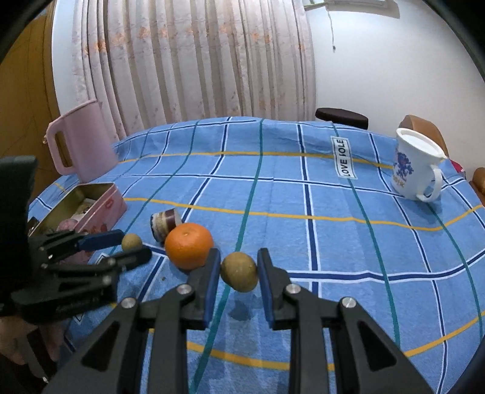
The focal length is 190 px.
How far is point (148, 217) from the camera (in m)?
0.24
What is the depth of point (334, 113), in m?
1.58
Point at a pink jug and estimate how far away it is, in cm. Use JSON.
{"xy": [88, 142], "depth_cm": 35.0}
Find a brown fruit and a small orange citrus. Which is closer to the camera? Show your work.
Brown fruit: at (238, 267), depth ~ 11.4 cm
Small orange citrus: at (189, 242), depth ~ 15.7 cm
Compare the depths: 11.4 < 15.7
Closer to the camera: brown fruit
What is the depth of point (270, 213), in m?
0.22
